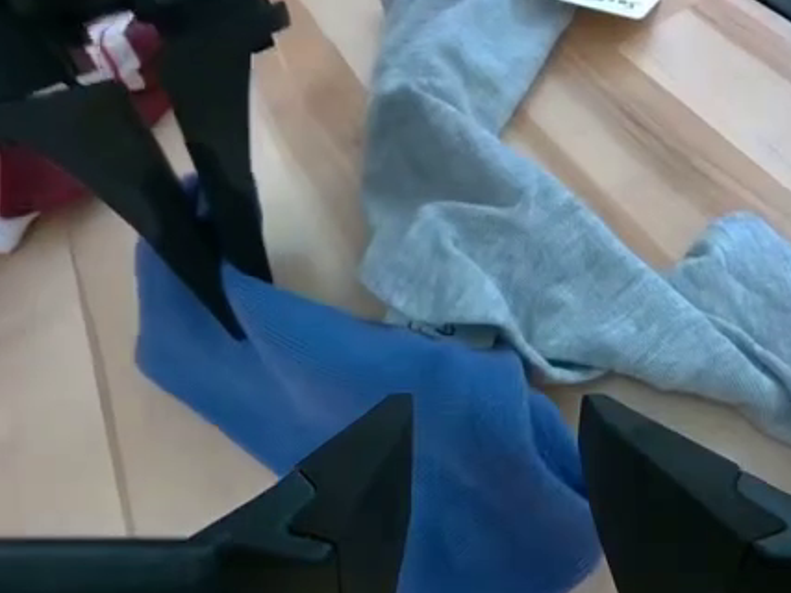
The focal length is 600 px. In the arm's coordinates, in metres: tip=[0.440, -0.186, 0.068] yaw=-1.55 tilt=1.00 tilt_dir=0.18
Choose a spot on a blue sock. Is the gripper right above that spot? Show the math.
Blue sock: pixel (451, 453)
Going straight down, the gripper lands at: (519, 467)
Offset right in the picture: about -0.015 m
Offset up in the picture: about 0.005 m
Picture right, in the arm's axes = (cos(yaw), sin(yaw)) = (cos(-1.55), sin(-1.55)) = (0.021, -1.000)
Picture up, in the arm's axes = (-sin(yaw), cos(yaw)) = (1.000, 0.021)
Move = offset right * picture right + offset up * picture up = -0.015 * (0.021, -1.000) + 0.005 * (1.000, 0.021) = (0.005, 0.015) m
Target = tip + move = (0.440, -0.186) + (0.005, 0.015) = (0.445, -0.171) m
Length of the move = sqrt(0.005^2 + 0.015^2) = 0.016 m
Lined up (within 0.02 m)? 0.016 < 0.02, so yes
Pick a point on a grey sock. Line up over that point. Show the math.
Grey sock: pixel (591, 297)
Going straight down, the gripper lands at: (519, 467)
Offset right in the picture: about 0.021 m
Offset up in the picture: about 0.051 m
Picture right, in the arm's axes = (cos(yaw), sin(yaw)) = (cos(-1.55), sin(-1.55)) = (0.021, -1.000)
Picture up, in the arm's axes = (-sin(yaw), cos(yaw)) = (1.000, 0.021)
Move = offset right * picture right + offset up * picture up = 0.021 * (0.021, -1.000) + 0.051 * (1.000, 0.021) = (0.051, -0.020) m
Target = tip + move = (0.440, -0.186) + (0.051, -0.020) = (0.491, -0.206) m
Length of the move = sqrt(0.051^2 + (-0.020)^2) = 0.055 m
Lined up already (within 0.02 m)? 0.055 >= 0.02, so no
